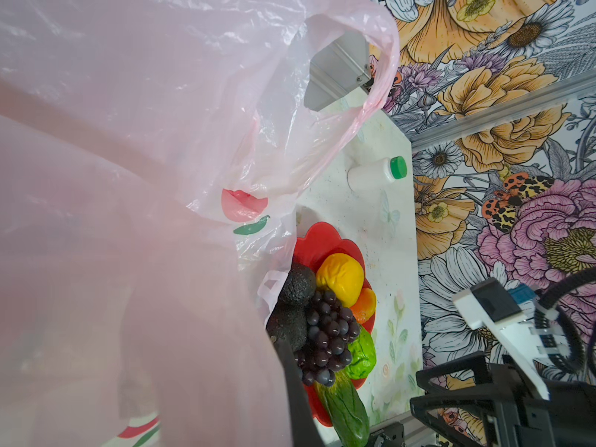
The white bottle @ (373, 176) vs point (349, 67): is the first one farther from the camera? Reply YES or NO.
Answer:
YES
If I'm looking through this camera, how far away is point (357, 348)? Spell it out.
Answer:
thirty-eight centimetres
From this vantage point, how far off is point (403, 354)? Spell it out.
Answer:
sixty-one centimetres
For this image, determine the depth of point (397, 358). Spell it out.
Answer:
fifty-nine centimetres
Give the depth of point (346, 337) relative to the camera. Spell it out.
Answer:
thirty-five centimetres
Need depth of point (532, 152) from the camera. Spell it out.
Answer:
seventy-two centimetres
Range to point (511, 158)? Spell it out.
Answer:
seventy-five centimetres
